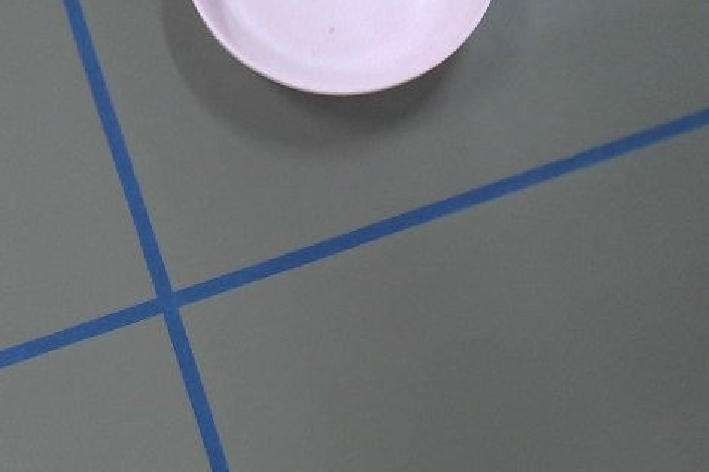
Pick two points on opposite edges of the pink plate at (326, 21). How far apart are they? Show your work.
Actual size ≈ 16.7 cm
Edges: (204, 21), (478, 21)
Size in the image = 478 - 204 = 274 px
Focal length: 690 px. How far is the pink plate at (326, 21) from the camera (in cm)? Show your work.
Depth = focal length * actual size / size in the image = 690 * 16.7 / 274 = 42.1 cm
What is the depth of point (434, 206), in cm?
42.8
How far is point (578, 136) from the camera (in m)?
0.436
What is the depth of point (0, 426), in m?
0.405
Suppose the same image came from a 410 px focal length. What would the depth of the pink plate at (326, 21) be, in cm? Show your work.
Depth = focal length * actual size / size in the image = 410 * 16.7 / 274 = 25.0 cm
